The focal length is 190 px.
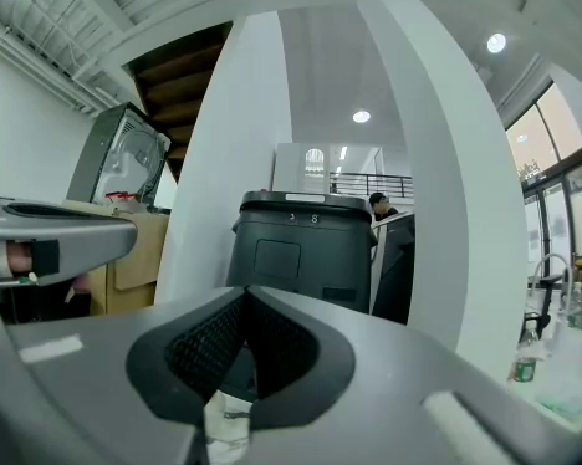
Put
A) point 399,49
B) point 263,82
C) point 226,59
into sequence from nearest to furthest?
point 399,49
point 226,59
point 263,82

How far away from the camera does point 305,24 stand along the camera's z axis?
2.482 metres

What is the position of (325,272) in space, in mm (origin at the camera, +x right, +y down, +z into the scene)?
(117, 138, 659)

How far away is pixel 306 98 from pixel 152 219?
17.472ft

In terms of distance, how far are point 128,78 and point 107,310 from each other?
2325 mm

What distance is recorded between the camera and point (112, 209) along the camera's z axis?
1.420 ft

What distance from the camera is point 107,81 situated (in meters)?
1.130

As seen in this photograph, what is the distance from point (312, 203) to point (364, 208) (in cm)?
18.4

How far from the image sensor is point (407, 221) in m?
0.845

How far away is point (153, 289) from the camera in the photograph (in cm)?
62.7

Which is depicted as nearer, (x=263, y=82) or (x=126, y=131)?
(x=126, y=131)

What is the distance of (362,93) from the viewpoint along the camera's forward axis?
4148 mm

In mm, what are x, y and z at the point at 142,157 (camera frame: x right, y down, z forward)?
(-1170, -570, 1123)

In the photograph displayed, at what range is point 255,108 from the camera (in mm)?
1167

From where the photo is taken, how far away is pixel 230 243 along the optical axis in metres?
1.045

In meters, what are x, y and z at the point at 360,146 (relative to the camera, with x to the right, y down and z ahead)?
(2.327, -2.686, 5.700)

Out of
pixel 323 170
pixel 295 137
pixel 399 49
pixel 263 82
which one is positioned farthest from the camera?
pixel 295 137

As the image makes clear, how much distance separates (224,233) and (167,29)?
170.0cm

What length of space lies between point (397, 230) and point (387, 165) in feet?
17.807

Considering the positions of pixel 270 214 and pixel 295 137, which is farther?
pixel 295 137

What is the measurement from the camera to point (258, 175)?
1.403m

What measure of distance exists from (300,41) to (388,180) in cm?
416.0
